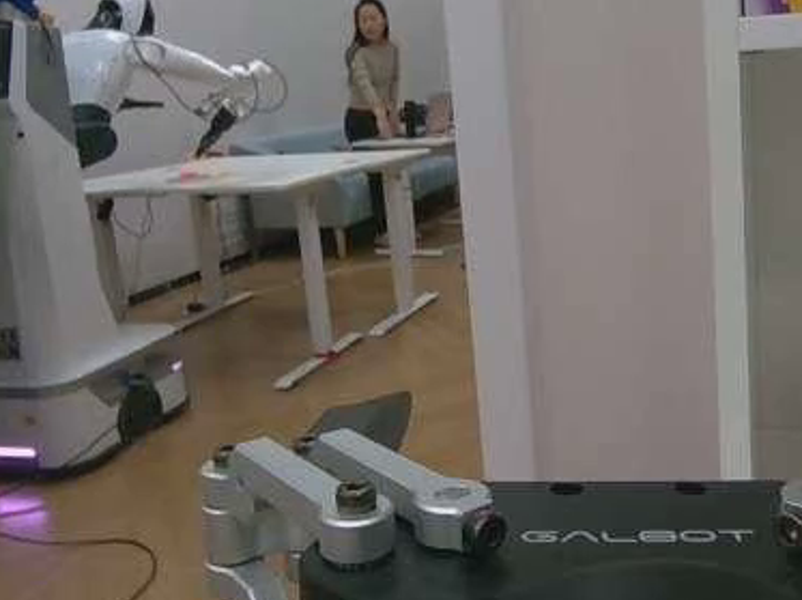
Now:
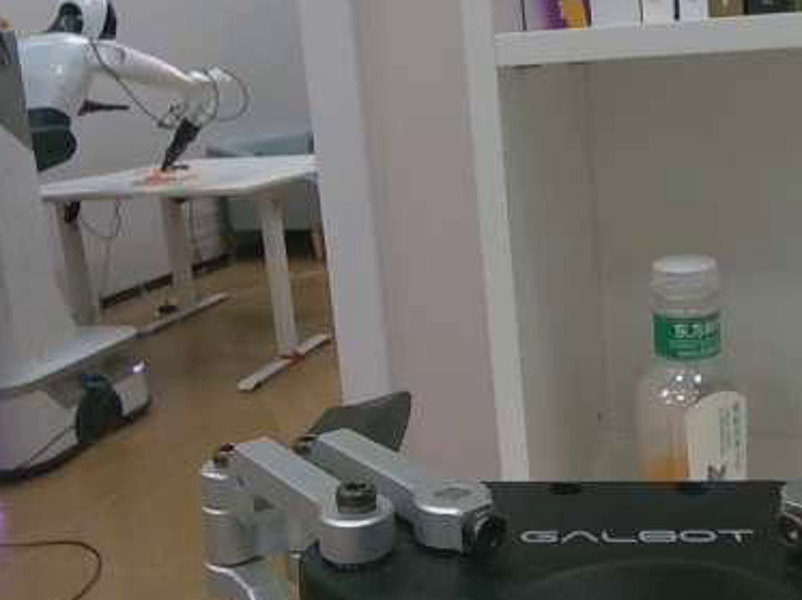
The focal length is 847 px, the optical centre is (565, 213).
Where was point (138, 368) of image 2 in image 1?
[177, 367]
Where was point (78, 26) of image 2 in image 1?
[117, 23]
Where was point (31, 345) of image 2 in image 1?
[75, 342]
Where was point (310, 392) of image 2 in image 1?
[348, 391]
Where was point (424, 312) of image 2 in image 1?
[567, 308]
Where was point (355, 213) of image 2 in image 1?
[498, 207]
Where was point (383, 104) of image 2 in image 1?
[531, 94]
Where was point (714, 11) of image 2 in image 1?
out of view
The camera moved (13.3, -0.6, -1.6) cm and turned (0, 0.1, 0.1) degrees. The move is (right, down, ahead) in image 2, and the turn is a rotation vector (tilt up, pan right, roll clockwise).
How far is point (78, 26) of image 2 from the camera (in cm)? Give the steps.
Match in image 1: (117, 23)
Lens distortion: small
Corrected for the turn = (117, 23) rotated by (0, -0.1, -0.1) degrees = (115, 24)
Disparity in x = 115 - 78 = 37 px
Pixels from centre = 115 - 565 = -450 px
Depth = (focal length · move right - pixels from centre · move ahead) / disparity = (847 · 13.3 - (-450) · (-1.6)) / 37 = (11265.1 - 720) / 37 = 10545.1 / 37 = 285.0 cm
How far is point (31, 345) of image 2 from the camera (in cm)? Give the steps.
Match in image 1: (75, 342)
Lens distortion: small
Corrected for the turn = (75, 342) rotated by (0, -0.1, -0.1) degrees = (73, 343)
Disparity in x = 73 - 31 = 42 px
Pixels from centre = 73 - 565 = -492 px
Depth = (focal length · move right - pixels from centre · move ahead) / disparity = (847 · 13.3 - (-492) · (-1.6)) / 42 = (11265.1 - 787.2) / 42 = 10477.9 / 42 = 249.5 cm
